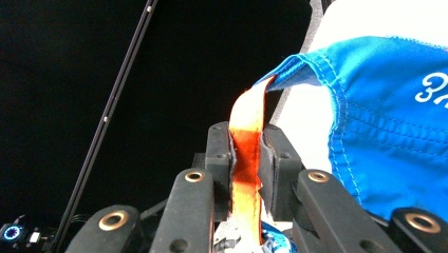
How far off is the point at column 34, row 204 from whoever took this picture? 1071 millimetres
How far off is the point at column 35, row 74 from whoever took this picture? 945 millimetres
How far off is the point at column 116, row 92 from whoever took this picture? 1045 millimetres
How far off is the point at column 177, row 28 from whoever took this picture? 1070 millimetres
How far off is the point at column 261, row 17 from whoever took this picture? 1173 millimetres
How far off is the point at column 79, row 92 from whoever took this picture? 1008 millimetres
